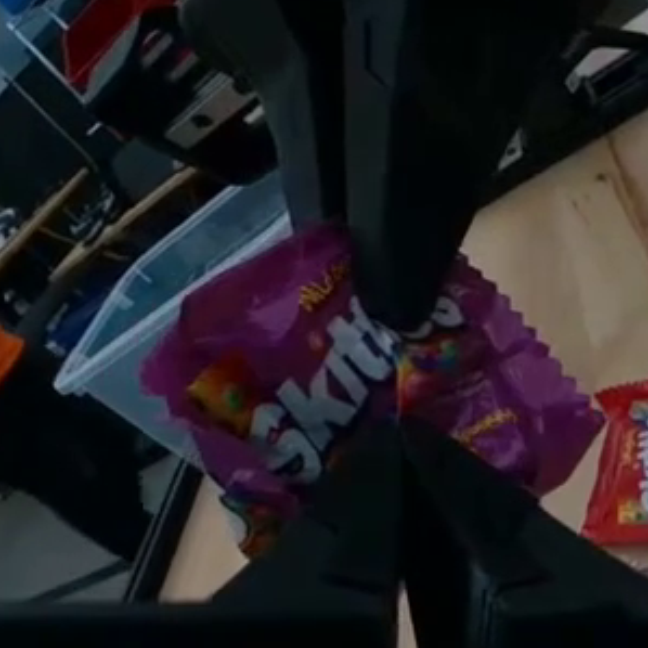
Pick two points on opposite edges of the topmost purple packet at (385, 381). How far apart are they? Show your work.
True size ~ 5.6 cm
Edge pixels: (219, 484), (509, 305)
Apparent size = sqrt((509 - 219)**2 + (484 - 305)**2) = 341 px
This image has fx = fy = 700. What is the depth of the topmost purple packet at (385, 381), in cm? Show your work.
Distance from the camera = focal length * true size / apparent size = 700 * 5.6 / 341 = 11.5 cm
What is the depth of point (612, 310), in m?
0.392
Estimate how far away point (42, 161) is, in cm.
412.3
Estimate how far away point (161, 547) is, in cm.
53.5
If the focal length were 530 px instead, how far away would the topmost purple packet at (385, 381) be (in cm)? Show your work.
Distance from the camera = focal length * true size / apparent size = 530 * 5.6 / 341 = 8.7 cm
